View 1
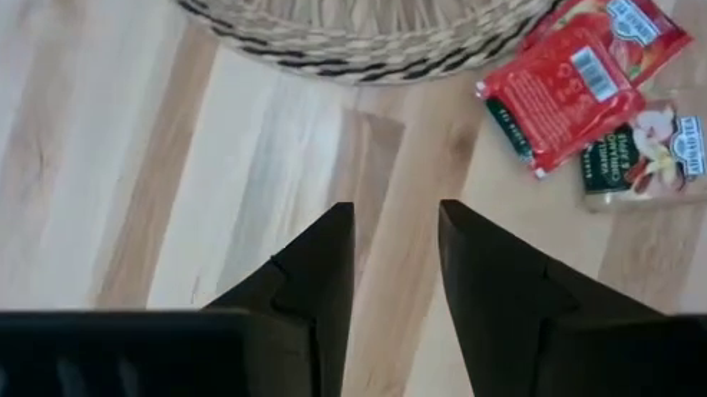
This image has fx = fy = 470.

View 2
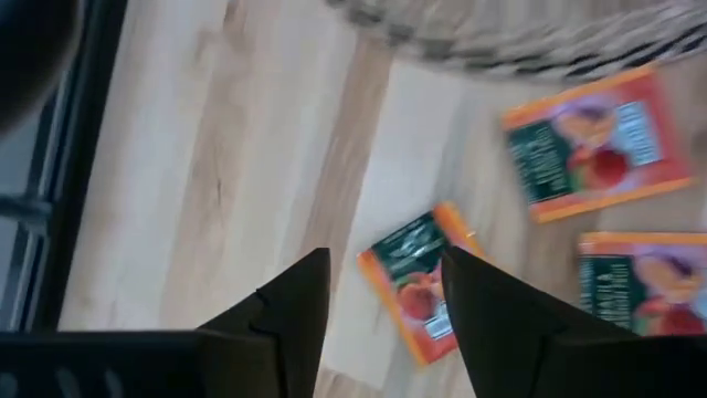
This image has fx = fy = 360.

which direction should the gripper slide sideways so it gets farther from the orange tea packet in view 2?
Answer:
left
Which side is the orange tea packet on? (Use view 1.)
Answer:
right
